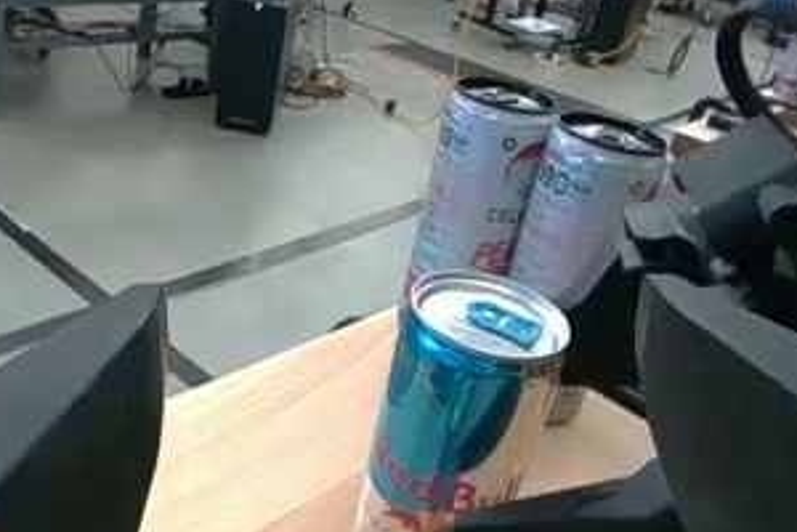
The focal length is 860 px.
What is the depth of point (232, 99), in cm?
366.1
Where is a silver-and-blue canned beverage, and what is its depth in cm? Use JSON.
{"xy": [484, 333], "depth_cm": 26.5}
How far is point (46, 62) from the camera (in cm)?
402.8
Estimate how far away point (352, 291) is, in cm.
257.8
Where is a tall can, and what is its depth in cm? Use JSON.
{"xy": [492, 142], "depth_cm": 43.1}
